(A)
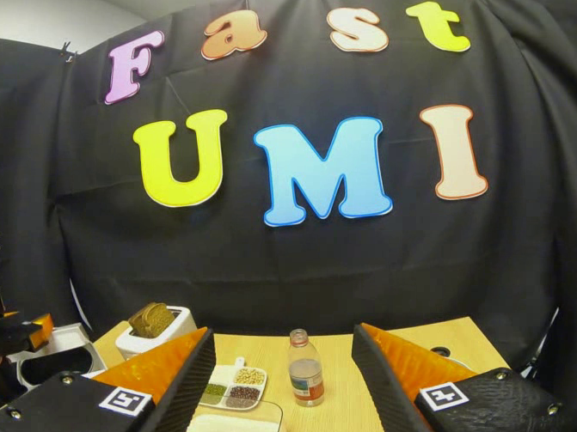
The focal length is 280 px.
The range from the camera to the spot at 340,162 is 709 mm.
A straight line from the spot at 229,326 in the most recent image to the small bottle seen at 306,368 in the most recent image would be 472 mm long.
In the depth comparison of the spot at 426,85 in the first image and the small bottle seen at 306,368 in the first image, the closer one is the small bottle seen at 306,368 in the first image.
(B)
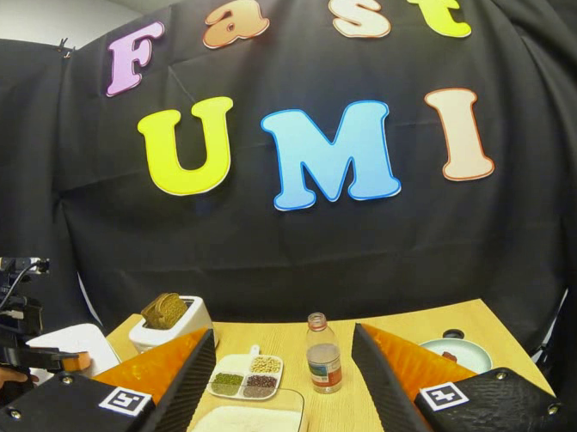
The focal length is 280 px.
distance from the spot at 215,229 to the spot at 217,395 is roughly 510 mm
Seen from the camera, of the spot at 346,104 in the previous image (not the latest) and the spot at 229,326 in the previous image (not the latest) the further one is the spot at 229,326 in the previous image (not the latest).
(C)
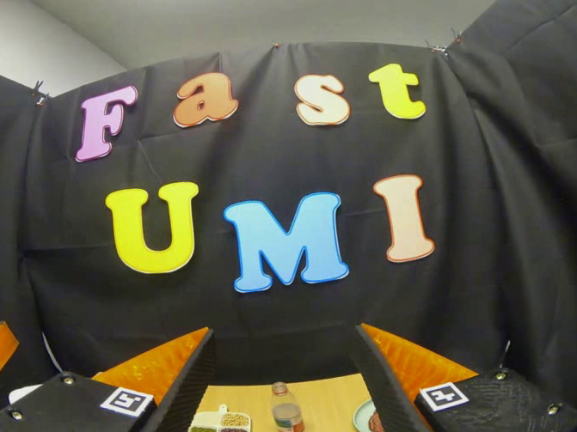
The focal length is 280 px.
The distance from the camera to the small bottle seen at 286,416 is 412 mm.
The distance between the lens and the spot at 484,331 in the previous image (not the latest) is 479 mm.
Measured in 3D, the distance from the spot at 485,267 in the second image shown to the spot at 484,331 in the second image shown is 272 mm.
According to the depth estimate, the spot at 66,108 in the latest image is 775 mm from the camera.
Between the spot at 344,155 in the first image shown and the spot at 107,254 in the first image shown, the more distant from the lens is the spot at 107,254 in the first image shown.
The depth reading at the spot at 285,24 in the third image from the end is 681 mm.
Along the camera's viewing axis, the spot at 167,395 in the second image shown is 72 mm out.
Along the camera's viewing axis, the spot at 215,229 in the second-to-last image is 780 mm out.
